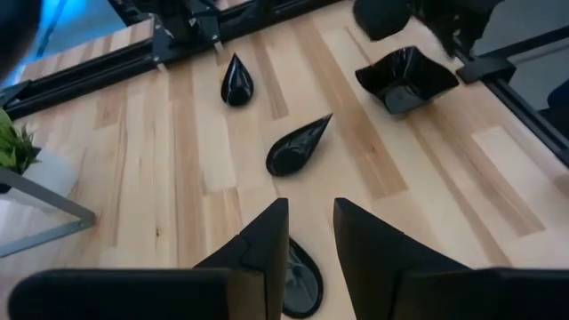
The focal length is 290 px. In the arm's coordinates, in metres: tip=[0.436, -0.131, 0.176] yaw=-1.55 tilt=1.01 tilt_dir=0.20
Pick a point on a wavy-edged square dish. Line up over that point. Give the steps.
Wavy-edged square dish: at (408, 79)
Where the gripper would land: (355, 304)
Gap right in the image ~ 0.098 m
Gap up in the image ~ 0.229 m
Image right, in the arm's axes = (cos(yaw), sin(yaw)) = (cos(-1.55), sin(-1.55)) = (0.021, -1.000)
Image up, in the arm's axes = (-sin(yaw), cos(yaw)) = (1.000, 0.021)
Move = gap right * image right + gap up * image up = 0.098 * (0.021, -1.000) + 0.229 * (1.000, 0.021) = (0.231, -0.093) m
Goal = tip + move = (0.436, -0.131) + (0.231, -0.093) = (0.667, -0.224) m
Length of the move = sqrt(0.231**2 + (-0.093)**2) = 0.249 m
Already lined up (within 0.02 m)? 0.249 >= 0.02, so no
